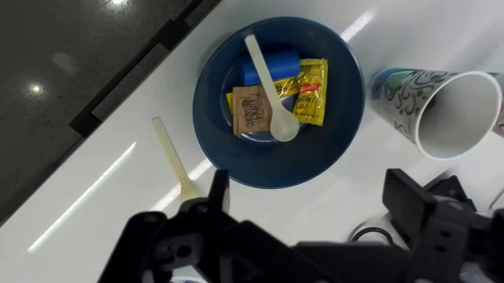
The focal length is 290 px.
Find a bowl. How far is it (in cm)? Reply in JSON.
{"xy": [268, 164], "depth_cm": 34.4}
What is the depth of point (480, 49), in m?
0.373
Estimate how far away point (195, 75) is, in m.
0.322
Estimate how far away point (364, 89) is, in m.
0.287
